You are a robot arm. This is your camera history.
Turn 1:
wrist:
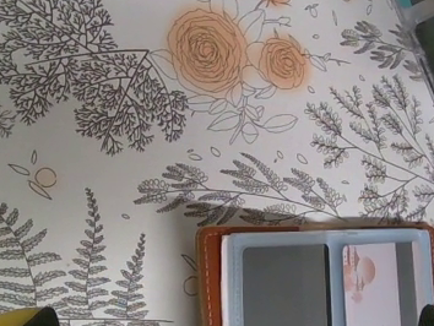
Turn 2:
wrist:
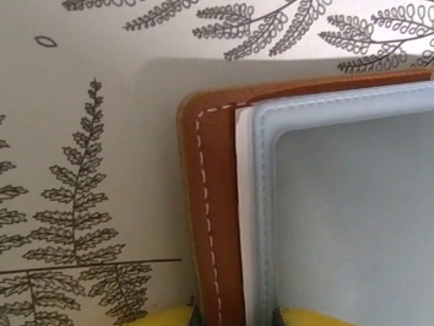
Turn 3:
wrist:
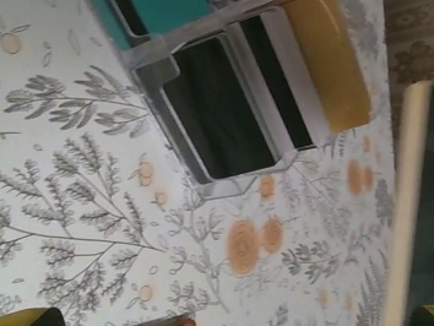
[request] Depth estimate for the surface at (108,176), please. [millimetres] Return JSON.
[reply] {"estimate_mm": 257}
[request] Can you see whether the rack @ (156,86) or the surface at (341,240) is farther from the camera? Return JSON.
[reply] {"estimate": "surface at (341,240)"}
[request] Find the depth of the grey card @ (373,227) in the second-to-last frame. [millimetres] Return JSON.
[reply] {"estimate_mm": 101}
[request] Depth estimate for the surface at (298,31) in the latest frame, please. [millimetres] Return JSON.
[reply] {"estimate_mm": 269}
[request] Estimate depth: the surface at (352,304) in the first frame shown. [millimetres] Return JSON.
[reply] {"estimate_mm": 222}
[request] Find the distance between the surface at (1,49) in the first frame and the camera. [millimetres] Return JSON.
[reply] {"estimate_mm": 177}
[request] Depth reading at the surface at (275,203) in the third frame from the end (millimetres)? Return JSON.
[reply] {"estimate_mm": 224}
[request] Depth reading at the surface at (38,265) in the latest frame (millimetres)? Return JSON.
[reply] {"estimate_mm": 222}
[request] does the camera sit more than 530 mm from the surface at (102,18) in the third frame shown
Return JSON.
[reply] {"estimate": false}
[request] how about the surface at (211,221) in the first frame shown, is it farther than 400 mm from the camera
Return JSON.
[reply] {"estimate": false}
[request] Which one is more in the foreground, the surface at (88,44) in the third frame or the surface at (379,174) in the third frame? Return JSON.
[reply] {"estimate": "surface at (88,44) in the third frame"}
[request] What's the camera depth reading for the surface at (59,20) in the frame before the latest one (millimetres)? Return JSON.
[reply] {"estimate_mm": 78}
